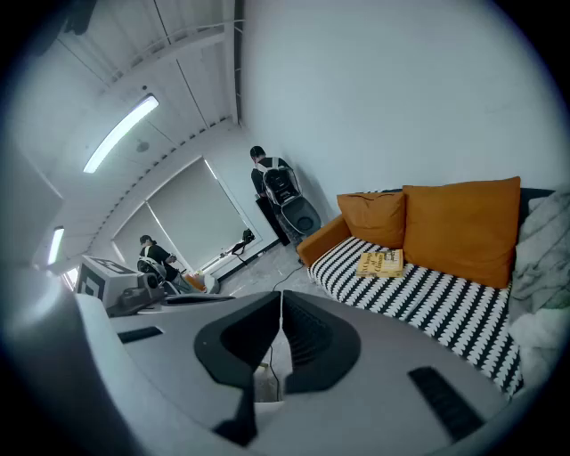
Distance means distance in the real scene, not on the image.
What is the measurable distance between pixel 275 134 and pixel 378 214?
1611 mm

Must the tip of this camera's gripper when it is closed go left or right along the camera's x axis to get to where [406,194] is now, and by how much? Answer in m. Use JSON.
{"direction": "right", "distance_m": 0.581}

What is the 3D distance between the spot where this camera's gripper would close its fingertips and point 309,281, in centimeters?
144.0

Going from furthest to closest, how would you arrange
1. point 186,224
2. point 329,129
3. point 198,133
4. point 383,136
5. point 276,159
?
1. point 186,224
2. point 198,133
3. point 276,159
4. point 329,129
5. point 383,136

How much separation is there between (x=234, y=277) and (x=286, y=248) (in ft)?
3.974

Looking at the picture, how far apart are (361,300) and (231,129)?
331.1 cm

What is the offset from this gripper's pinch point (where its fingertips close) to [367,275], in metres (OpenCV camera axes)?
(0.438, 0.202, 0.521)

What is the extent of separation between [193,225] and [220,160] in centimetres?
148.8

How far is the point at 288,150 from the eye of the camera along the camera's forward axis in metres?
1.566

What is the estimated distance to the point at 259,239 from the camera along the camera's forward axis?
2.798 meters

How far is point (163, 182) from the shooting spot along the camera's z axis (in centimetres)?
217.9

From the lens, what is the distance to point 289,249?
236.3 cm

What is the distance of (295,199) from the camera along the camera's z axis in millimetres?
1393

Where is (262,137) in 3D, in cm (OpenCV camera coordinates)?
(-38.6, -147.2, 194.8)

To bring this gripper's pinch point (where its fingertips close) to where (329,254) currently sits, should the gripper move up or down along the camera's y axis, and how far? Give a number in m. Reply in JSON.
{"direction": "down", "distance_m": 0.158}

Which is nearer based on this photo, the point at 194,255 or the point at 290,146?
the point at 290,146

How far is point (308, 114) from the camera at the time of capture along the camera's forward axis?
92.6cm

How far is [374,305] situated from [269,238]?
8.113 feet

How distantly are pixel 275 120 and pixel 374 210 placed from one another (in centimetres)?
150.0

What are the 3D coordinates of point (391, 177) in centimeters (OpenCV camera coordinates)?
(66.0, -31.2, 68.8)

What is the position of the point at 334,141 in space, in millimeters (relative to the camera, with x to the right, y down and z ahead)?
(378, -674, 912)

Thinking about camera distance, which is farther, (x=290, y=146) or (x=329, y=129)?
(x=290, y=146)

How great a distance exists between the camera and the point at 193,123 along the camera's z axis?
173.7 centimetres

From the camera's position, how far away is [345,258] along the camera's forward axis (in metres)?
0.866

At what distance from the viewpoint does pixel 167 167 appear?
7.094 ft

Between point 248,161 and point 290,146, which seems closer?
point 290,146

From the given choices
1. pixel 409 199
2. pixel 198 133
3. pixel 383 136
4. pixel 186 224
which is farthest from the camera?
pixel 186 224
